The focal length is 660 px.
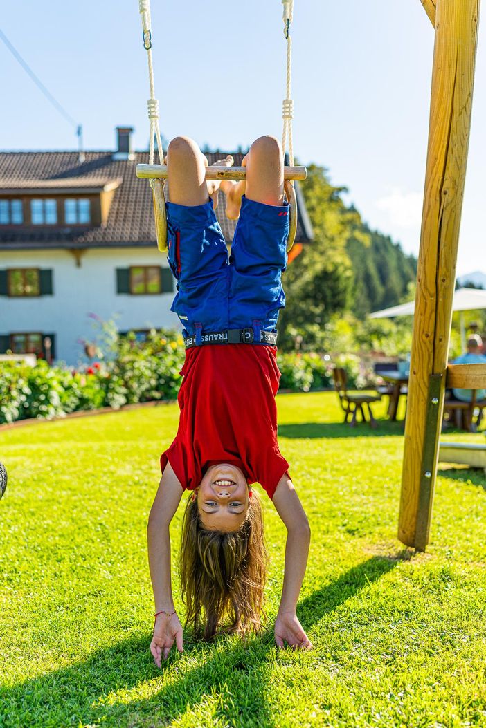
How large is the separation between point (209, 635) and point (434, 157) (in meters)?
2.95

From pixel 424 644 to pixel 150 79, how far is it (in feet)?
10.4

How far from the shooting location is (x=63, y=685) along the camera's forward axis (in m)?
2.89

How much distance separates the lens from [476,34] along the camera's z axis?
3693 millimetres

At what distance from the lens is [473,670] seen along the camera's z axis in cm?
293

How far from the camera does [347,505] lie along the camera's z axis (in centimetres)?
554

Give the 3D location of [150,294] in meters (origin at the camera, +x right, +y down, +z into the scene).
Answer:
(-3.33, -2.49, 23.73)

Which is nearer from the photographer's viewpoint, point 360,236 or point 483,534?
point 483,534

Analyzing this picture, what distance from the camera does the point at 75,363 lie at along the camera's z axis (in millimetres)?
23438

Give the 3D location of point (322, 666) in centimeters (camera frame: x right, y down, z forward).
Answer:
(36, 136, 296)

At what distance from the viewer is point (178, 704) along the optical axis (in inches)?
106

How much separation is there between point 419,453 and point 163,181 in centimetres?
232

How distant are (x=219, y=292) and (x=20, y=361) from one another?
10739 millimetres

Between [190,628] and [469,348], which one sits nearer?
[190,628]

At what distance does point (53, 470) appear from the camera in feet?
21.7

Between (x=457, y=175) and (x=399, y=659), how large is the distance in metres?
2.65

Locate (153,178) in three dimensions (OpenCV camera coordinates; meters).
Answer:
(-0.45, -0.93, 3.29)

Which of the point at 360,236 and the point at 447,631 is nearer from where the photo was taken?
the point at 447,631

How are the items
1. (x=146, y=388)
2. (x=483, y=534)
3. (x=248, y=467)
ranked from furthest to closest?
1. (x=146, y=388)
2. (x=483, y=534)
3. (x=248, y=467)

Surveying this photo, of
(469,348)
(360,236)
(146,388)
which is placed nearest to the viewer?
(469,348)

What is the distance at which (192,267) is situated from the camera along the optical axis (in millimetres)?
3240

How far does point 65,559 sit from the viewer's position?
4.35 meters

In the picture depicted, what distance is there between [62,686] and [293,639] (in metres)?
1.06
